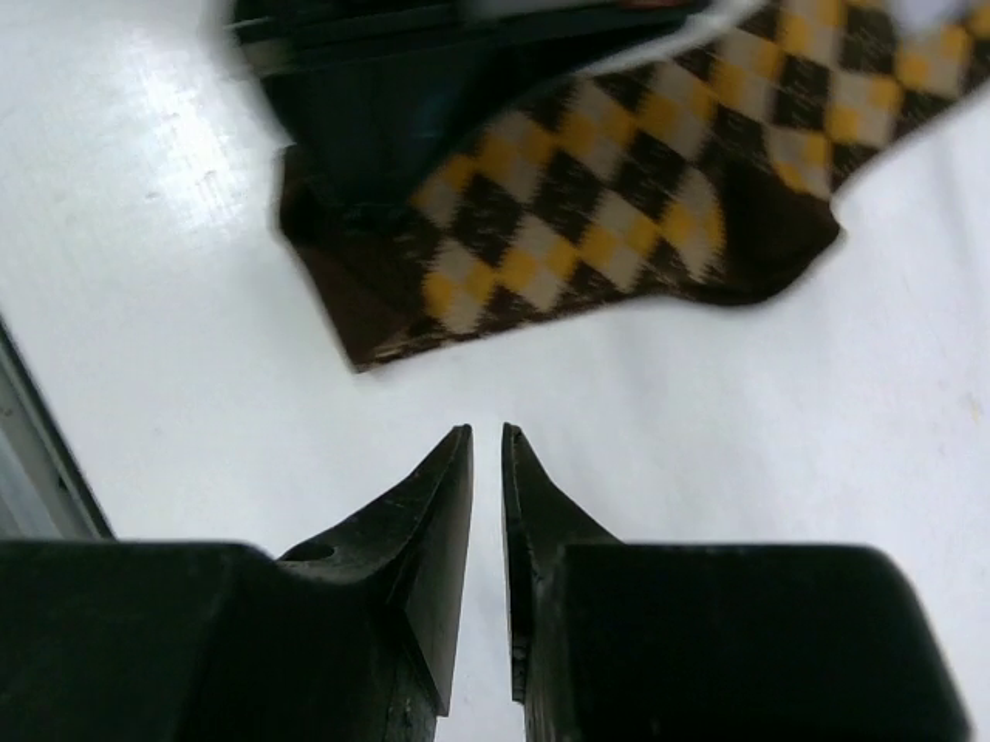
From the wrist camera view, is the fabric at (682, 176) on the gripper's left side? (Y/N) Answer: N
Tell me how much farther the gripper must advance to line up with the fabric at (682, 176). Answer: 11.6 centimeters from the fingertips.
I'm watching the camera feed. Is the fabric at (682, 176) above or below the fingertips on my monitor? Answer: The fabric at (682, 176) appears above the fingertips in the image.
